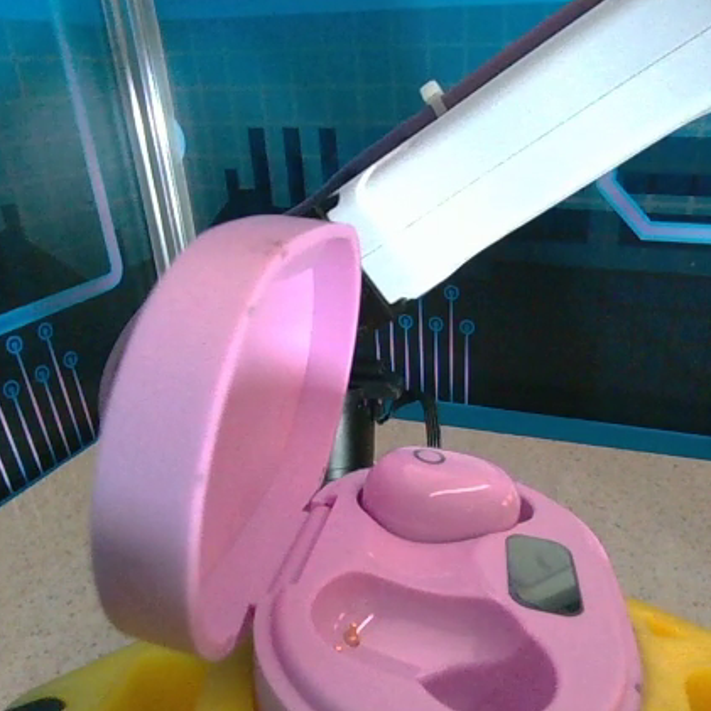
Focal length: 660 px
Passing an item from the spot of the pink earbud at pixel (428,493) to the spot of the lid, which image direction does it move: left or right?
left
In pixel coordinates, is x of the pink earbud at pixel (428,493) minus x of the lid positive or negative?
positive
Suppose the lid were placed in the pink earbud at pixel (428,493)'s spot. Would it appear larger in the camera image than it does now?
no
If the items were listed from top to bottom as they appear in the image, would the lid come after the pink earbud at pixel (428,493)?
no
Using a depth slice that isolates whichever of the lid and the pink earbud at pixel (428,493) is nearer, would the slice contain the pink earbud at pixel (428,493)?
no
